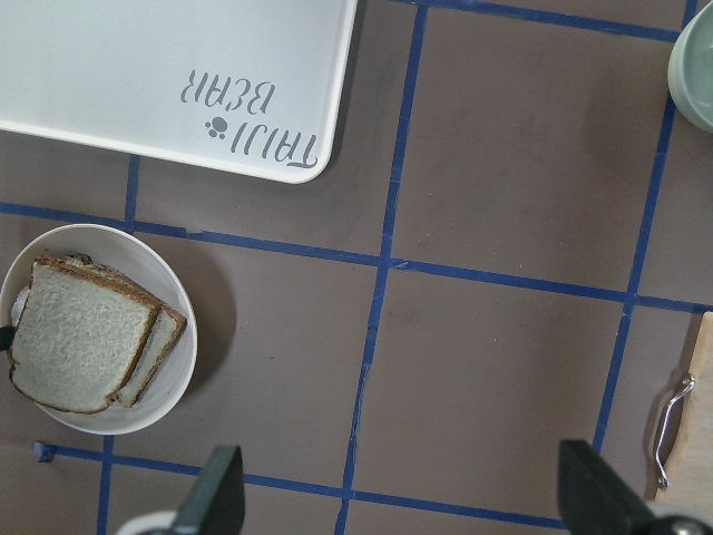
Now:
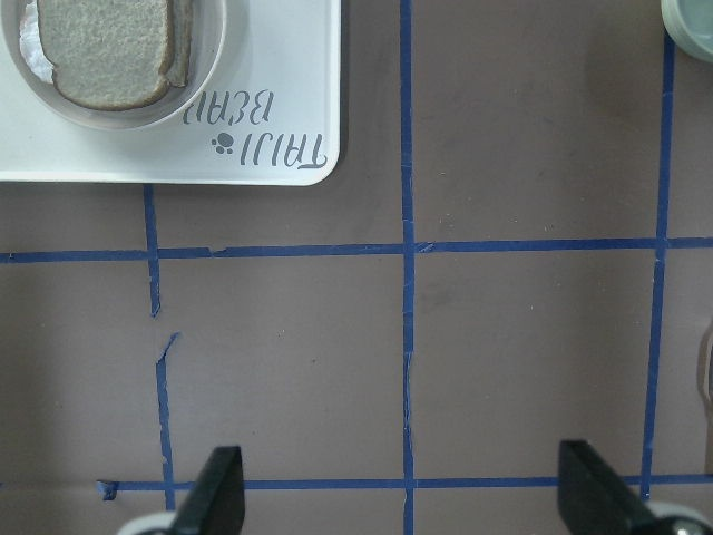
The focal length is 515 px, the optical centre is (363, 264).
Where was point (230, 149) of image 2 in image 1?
[222, 135]
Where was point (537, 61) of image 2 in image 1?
[539, 101]
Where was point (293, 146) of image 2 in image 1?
[286, 142]
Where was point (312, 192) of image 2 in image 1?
[297, 191]
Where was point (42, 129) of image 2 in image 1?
[38, 83]
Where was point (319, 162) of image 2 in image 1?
[309, 162]
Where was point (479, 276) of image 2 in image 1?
[448, 302]
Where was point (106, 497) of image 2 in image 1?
[42, 459]
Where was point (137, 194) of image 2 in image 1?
[123, 163]
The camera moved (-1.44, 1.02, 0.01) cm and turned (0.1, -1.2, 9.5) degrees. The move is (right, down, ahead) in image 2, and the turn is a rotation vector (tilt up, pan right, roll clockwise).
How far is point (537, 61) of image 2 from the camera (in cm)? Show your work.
In image 1: (539, 101)
Lens distortion: small
With the camera's turn undone = (539, 101) rotated by (-0.1, 1.2, -9.5) degrees = (521, 73)
Shift in x = 521 - 537 = -16 px
Pixels from centre = 521 - 363 = 158 px
Depth = (focal length * move right - pixels from centre * move ahead) / shift = (515 * (-1.44) - 158 * 0.01) / (-16) = (-741.6 - 1.58) / (-16) = -743.18 / (-16) = 46.4 cm
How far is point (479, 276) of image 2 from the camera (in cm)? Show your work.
In image 1: (448, 302)
Lens distortion: small
With the camera's turn undone = (448, 302) rotated by (-0.1, 1.2, -9.5) degrees = (464, 288)
Shift in x = 464 - 479 = -15 px
Pixels from centre = 464 - 363 = 101 px
Depth = (focal length * move right - pixels from centre * move ahead) / shift = (515 * (-1.44) - 101 * 0.01) / (-15) = (-741.6 - 1.01) / (-15) = -742.61 / (-15) = 49.5 cm
